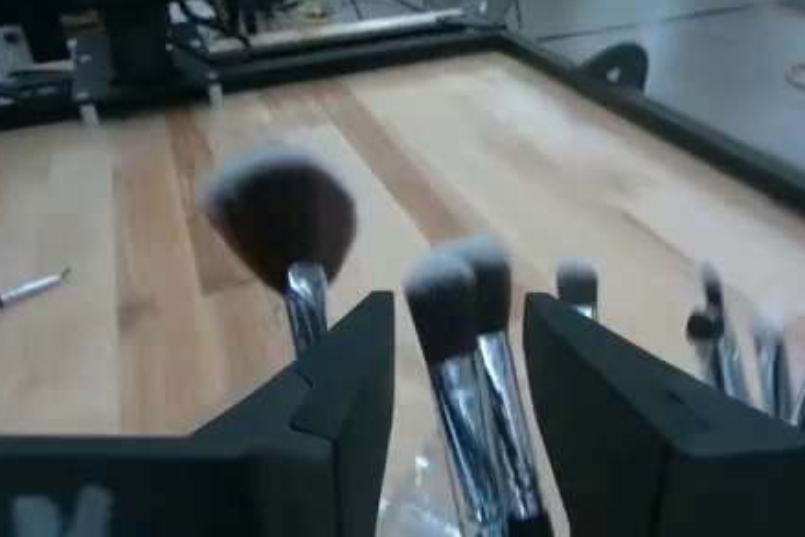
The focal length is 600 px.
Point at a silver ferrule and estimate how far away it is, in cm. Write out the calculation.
Pixel: (456, 377)
Edge pixels: (446, 451), (495, 442)
Span in the image = √((495 − 446)² + (451 − 442)²) = 50 px
True span ≈ 1.2 cm
Depth = focal length × true span / span in the image = 600 × 1.2 / 50 = 14.4 cm
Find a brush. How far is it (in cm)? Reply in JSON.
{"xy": [276, 203], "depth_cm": 17.0}
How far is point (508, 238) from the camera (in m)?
0.362
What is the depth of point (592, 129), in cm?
48.8
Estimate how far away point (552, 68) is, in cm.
58.3
